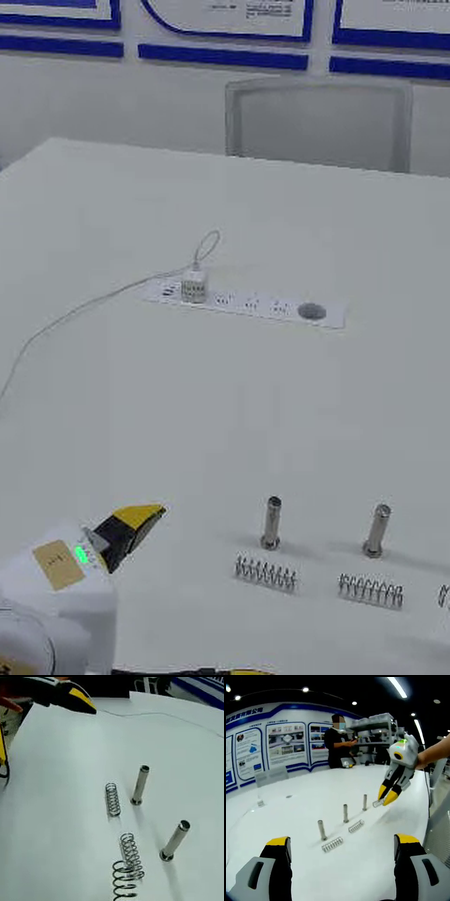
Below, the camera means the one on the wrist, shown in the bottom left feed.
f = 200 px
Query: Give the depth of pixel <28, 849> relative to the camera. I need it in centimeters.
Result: About 20.1 centimeters
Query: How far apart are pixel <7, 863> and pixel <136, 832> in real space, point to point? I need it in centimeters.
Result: About 15.6 centimeters
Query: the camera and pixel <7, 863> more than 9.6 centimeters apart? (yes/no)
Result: Yes
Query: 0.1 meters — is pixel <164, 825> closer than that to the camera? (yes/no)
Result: No
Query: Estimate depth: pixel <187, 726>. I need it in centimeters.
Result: About 56.3 centimeters
